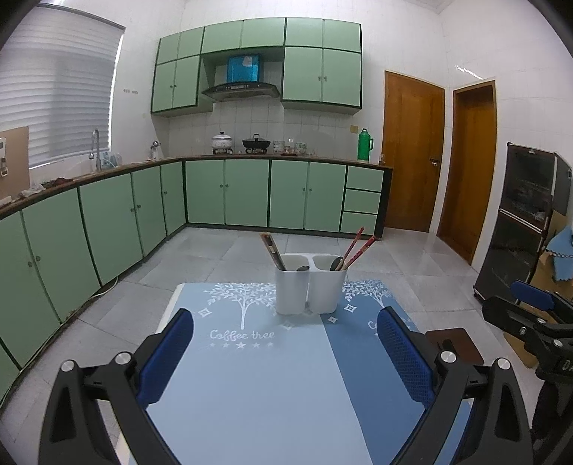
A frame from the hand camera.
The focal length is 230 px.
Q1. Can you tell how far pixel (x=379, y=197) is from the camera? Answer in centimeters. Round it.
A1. 214 centimeters.

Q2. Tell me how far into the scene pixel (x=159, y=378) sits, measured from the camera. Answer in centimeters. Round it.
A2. 7 centimeters.

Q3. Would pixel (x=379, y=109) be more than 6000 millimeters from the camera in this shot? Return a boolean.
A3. False

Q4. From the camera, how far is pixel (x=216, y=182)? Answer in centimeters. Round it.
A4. 224 centimeters.

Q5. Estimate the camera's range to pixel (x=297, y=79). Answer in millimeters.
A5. 1889 millimeters.

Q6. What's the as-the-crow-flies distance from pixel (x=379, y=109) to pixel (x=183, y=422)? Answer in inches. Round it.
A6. 118 inches.

